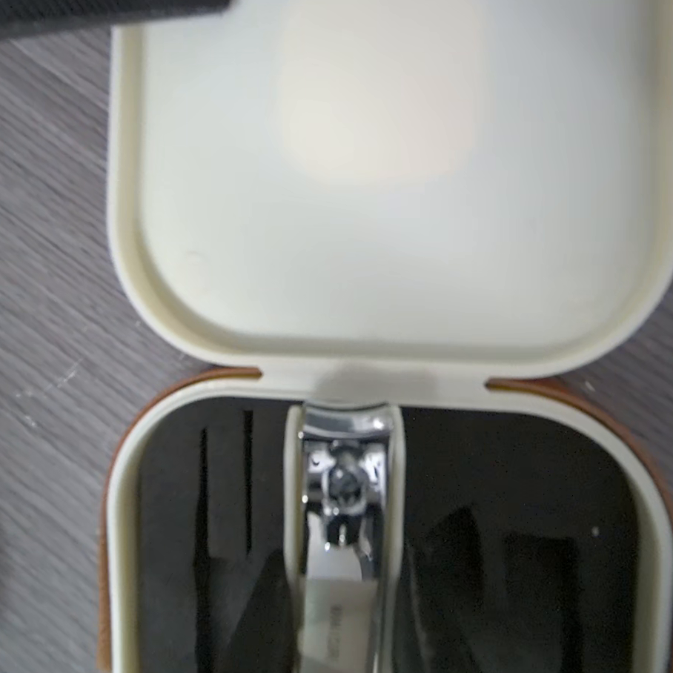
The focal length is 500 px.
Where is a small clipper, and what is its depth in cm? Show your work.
Position in the image: (365, 457)
Edges: (295, 566), (399, 566)
Size in the image = 399 - 295 = 104 px
Actual size ≈ 1.7 cm
Distance = focal length · actual size / size in the image = 500 · 1.7 / 104 = 8.2 cm
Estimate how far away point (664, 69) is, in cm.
9.3
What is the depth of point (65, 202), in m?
0.12
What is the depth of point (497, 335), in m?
0.09
